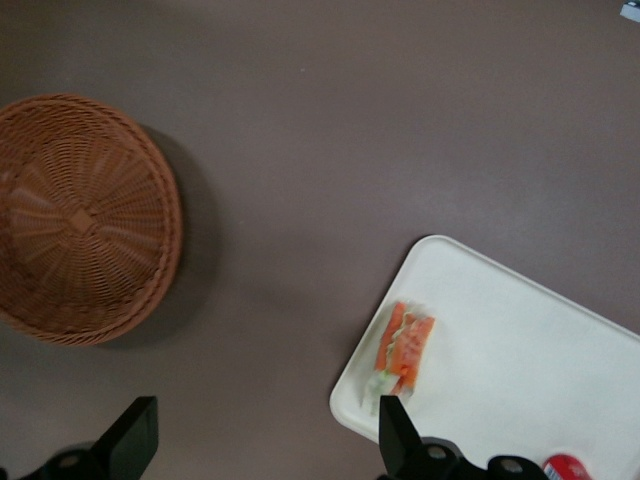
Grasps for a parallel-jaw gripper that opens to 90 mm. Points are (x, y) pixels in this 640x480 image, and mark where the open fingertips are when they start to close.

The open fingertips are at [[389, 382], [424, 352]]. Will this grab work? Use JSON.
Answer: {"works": true}

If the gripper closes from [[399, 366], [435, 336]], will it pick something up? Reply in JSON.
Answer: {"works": false, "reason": "finger_hits_object"}

